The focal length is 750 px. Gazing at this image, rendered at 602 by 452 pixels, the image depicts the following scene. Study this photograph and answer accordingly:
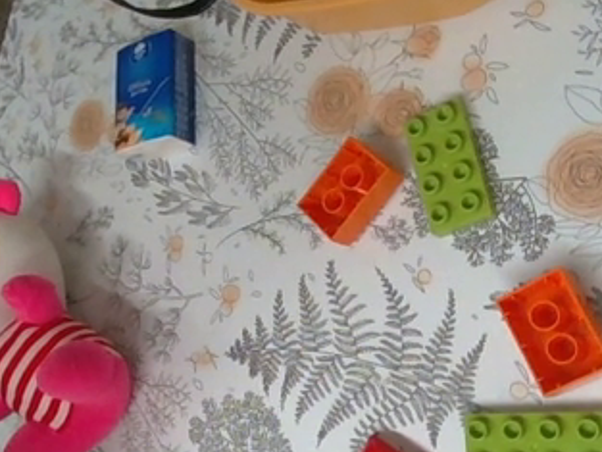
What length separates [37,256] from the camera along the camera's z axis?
1.606 ft

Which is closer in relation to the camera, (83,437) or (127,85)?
(83,437)

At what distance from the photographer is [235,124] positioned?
47.9 cm

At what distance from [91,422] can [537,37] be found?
33.6cm

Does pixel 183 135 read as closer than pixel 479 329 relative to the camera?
No

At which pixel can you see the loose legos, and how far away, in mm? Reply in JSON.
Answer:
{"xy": [541, 447], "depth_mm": 337}

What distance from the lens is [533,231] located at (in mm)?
366

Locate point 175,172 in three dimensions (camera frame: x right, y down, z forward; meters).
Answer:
(-0.084, -0.036, 0.500)

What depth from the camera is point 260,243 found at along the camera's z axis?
1.485ft

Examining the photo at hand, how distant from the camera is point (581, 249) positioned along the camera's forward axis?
0.354 metres

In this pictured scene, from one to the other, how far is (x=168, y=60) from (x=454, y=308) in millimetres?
242

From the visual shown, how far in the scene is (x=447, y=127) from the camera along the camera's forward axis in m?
0.390

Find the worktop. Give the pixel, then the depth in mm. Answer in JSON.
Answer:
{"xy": [241, 310], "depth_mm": 451}

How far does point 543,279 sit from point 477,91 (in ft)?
0.357

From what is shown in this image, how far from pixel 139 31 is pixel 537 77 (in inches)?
11.45

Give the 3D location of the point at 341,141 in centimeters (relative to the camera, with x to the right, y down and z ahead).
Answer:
(2.2, -4.7, 43.4)

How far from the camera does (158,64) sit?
19.16 inches

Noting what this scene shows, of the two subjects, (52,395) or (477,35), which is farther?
(52,395)

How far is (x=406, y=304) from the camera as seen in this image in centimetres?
39.5
